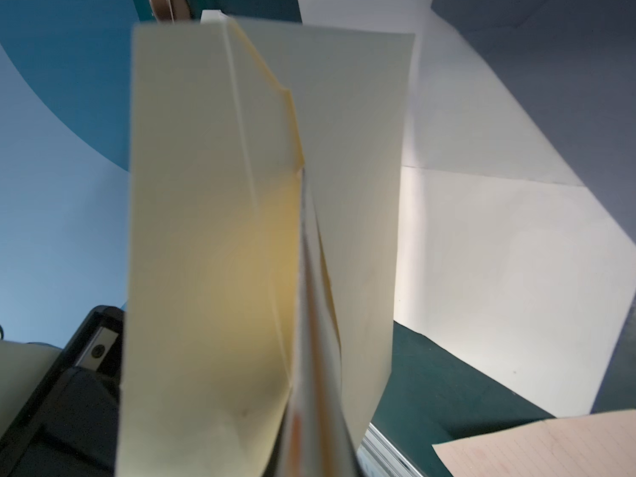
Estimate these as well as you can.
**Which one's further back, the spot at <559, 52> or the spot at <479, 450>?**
the spot at <479, 450>

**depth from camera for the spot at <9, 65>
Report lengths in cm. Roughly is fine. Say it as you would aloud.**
forty-one centimetres

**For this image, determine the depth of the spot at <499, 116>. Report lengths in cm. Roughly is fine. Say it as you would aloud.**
thirteen centimetres

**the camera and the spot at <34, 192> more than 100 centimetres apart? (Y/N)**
N

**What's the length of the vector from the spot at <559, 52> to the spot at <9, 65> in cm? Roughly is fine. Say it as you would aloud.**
sixty-eight centimetres

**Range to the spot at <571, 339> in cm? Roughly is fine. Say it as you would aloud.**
fifteen centimetres

